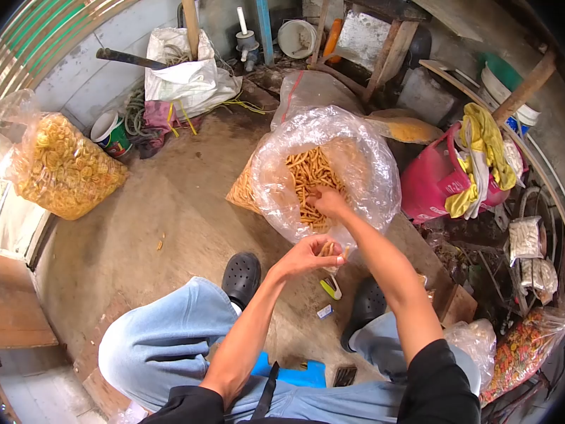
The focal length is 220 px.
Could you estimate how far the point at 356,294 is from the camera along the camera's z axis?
2.181 feet

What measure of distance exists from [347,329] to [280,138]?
2.007ft

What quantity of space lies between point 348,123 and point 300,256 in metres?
0.321

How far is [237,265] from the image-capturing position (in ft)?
2.117

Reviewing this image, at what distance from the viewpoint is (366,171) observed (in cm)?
52.0

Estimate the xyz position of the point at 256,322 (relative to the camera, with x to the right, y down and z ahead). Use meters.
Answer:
(-0.046, 0.197, 0.349)

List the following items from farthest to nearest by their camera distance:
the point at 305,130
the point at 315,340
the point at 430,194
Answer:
the point at 315,340 > the point at 430,194 > the point at 305,130

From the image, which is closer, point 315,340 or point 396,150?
point 315,340

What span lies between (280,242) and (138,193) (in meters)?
0.655

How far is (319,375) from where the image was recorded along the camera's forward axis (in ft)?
1.724

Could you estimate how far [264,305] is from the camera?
370 millimetres

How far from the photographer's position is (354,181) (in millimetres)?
546

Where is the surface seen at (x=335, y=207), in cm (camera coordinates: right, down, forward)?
(12.2, -1.1, 49.3)

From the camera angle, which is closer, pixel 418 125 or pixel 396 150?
pixel 418 125

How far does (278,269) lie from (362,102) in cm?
80.7

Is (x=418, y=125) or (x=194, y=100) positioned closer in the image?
(x=418, y=125)

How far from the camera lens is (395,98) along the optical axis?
1056mm

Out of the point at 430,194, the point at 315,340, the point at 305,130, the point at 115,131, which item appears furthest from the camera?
the point at 115,131

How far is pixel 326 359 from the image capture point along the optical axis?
2.030ft

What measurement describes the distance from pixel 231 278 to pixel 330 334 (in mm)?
390

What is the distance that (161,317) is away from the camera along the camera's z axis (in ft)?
1.013

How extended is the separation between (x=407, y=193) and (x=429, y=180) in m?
0.149

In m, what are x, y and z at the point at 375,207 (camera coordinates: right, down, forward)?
(0.241, -0.014, 0.523)
